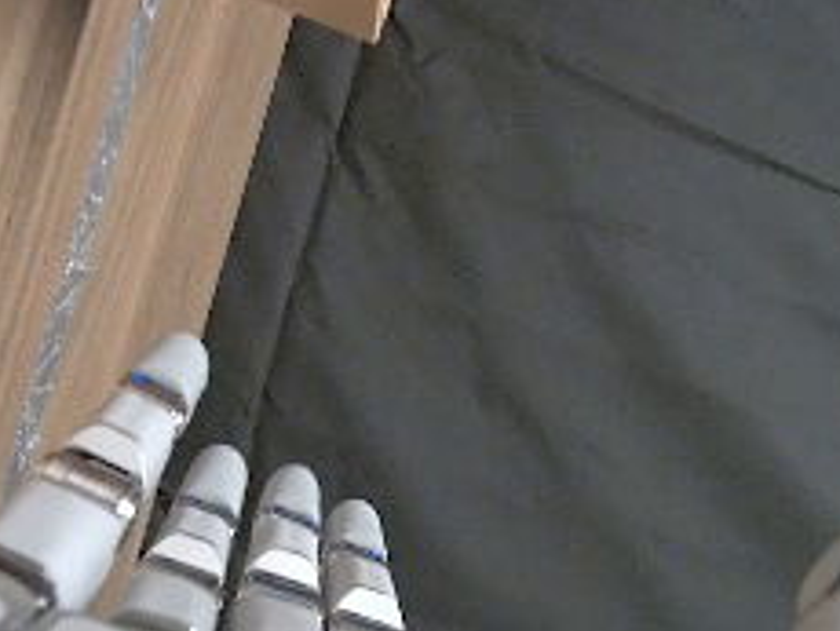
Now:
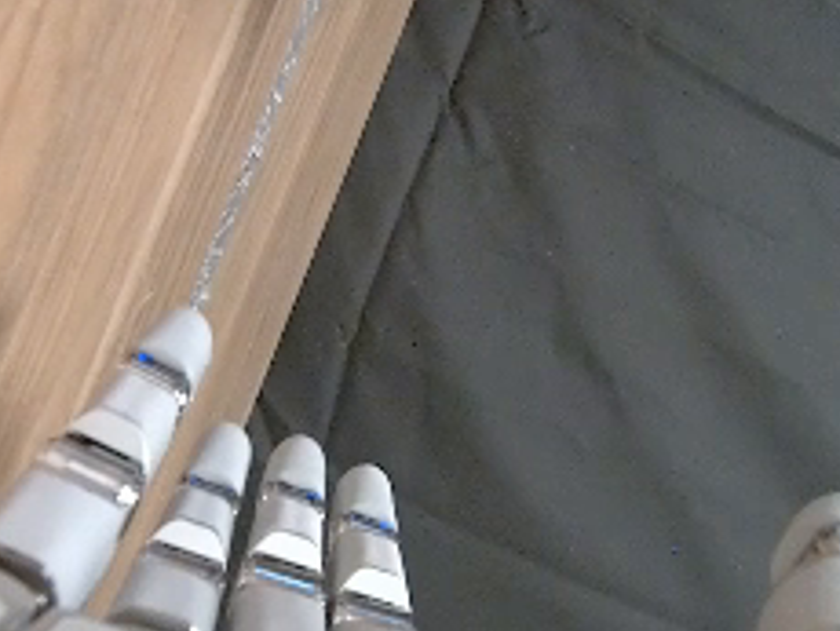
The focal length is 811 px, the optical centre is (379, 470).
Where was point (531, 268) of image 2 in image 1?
[444, 318]
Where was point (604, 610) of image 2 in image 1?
out of view
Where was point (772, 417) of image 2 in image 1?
[716, 447]
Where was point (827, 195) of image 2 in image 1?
[748, 205]
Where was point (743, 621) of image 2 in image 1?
out of view
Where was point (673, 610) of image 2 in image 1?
out of view
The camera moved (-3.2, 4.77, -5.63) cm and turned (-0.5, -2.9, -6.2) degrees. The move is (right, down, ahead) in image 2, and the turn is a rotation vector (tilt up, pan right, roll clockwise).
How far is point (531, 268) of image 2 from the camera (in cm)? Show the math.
Same point in image 1: (444, 318)
Lens distortion: small, but non-square pixels can throw off triangulation
Depth by eye ~ 63.6 cm
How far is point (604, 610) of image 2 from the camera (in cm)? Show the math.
Same point in image 1: out of view, so can't triangulate
Depth by eye ~ 64.2 cm
